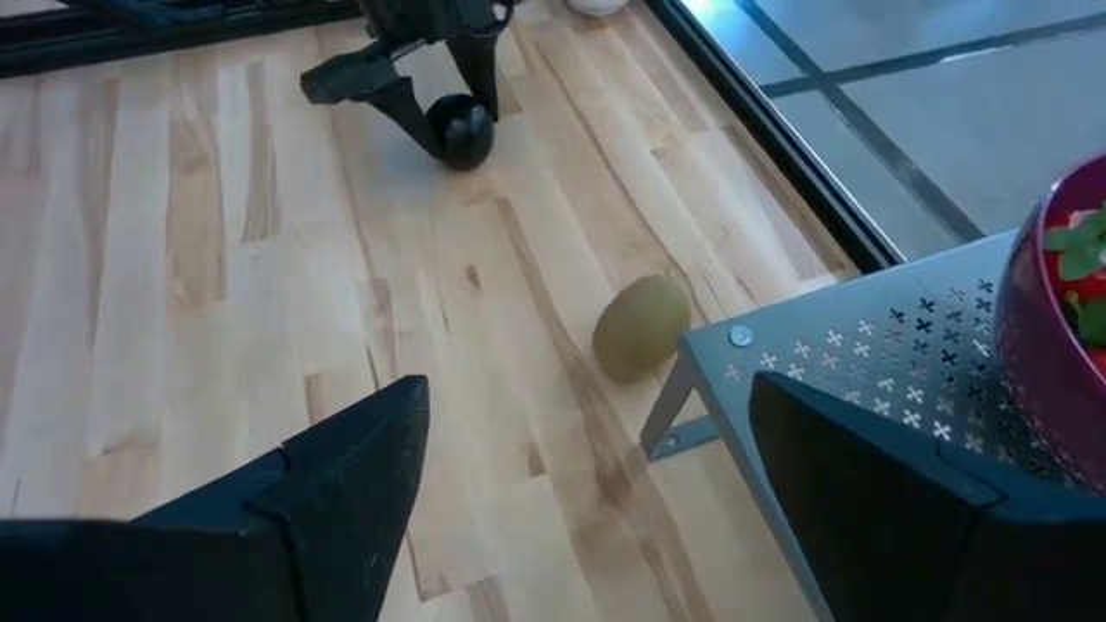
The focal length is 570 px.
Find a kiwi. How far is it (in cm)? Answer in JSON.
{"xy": [643, 322], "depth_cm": 34.3}
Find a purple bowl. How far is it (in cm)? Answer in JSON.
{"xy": [1055, 379], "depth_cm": 16.2}
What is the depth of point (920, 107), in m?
1.863
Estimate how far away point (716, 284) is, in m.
0.413
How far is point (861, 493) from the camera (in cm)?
7.7
